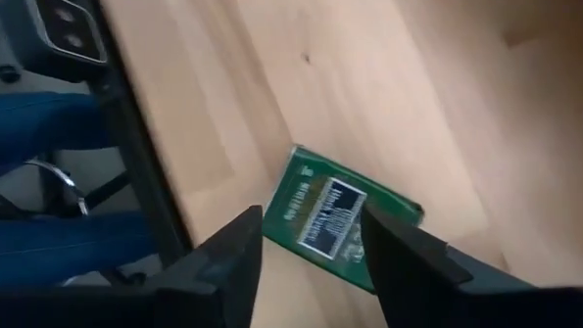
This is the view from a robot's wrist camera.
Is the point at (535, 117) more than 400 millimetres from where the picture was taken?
no

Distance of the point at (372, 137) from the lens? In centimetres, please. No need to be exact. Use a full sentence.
The distance between the lens and the point at (372, 137) is 21 centimetres.

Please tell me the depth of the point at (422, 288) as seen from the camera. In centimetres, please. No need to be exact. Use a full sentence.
Looking through the camera, the point at (422, 288) is about 8 centimetres away.

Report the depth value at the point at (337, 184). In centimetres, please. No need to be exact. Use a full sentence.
Relative to the camera, the point at (337, 184) sits at a depth of 18 centimetres.

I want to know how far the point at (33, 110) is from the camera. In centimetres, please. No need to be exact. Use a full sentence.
Seen from the camera, the point at (33, 110) lies at a depth of 66 centimetres.

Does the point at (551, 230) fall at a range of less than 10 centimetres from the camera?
no

